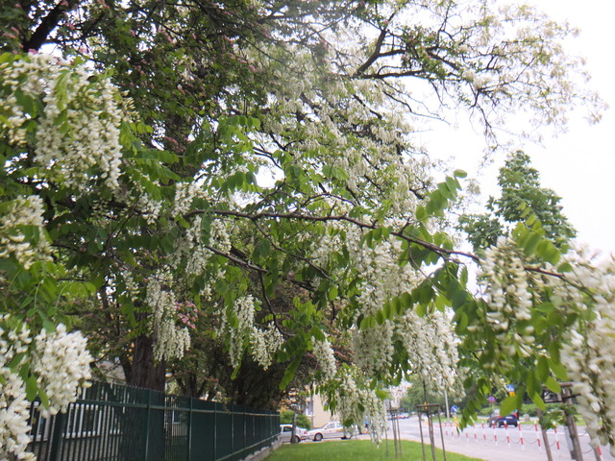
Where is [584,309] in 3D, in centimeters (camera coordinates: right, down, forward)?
(103, 30, 156)

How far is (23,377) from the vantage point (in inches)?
72.2

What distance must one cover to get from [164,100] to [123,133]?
286 cm

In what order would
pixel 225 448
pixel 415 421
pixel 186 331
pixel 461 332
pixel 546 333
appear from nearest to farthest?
pixel 546 333, pixel 461 332, pixel 186 331, pixel 225 448, pixel 415 421

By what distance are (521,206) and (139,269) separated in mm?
4948

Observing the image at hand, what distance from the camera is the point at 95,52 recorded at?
4.93 metres

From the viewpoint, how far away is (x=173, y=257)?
3.99m

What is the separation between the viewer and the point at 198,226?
3865 millimetres

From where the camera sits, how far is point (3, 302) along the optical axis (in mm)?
2111

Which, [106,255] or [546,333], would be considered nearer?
[546,333]

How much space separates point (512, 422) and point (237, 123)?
42154mm

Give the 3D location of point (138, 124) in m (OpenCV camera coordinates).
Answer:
(-1.44, -0.91, 3.59)

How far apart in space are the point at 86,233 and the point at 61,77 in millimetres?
1632

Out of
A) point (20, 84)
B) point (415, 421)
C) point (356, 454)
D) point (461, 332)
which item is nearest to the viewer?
point (461, 332)

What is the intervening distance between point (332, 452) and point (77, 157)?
65.1 feet

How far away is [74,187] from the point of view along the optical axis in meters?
2.82

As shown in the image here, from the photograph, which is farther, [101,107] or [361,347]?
[361,347]

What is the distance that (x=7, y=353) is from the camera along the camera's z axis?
5.91 feet

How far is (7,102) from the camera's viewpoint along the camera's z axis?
7.62 ft

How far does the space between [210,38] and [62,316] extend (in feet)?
17.6

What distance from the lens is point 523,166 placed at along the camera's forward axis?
10961 millimetres

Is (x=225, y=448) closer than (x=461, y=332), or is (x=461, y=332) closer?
(x=461, y=332)

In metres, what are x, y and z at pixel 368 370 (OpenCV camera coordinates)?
(0.49, 1.12, 3.35)
